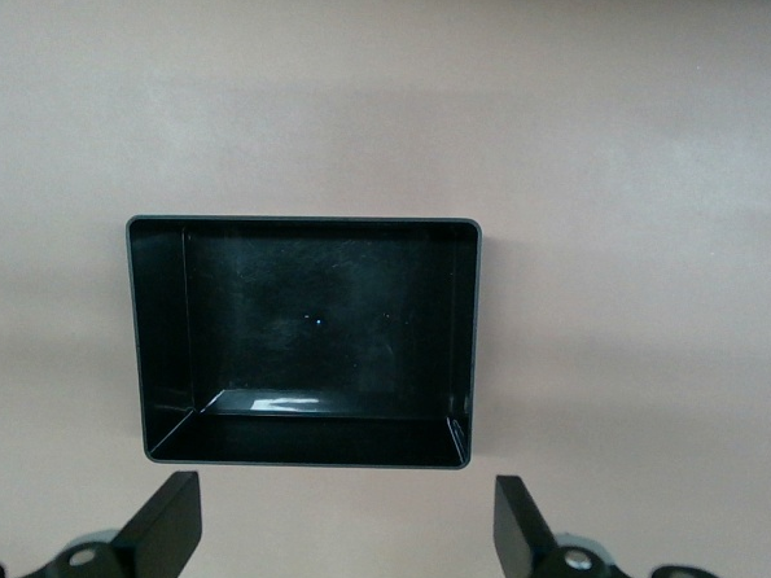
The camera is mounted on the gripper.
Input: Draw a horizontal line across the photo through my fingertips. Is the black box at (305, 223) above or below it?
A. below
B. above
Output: B
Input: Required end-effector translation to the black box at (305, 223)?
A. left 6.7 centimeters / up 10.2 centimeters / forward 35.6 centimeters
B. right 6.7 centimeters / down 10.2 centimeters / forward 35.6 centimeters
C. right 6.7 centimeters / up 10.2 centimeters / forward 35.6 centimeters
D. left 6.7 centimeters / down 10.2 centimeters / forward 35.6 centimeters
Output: A
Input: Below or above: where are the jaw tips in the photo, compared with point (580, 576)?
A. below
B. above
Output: B
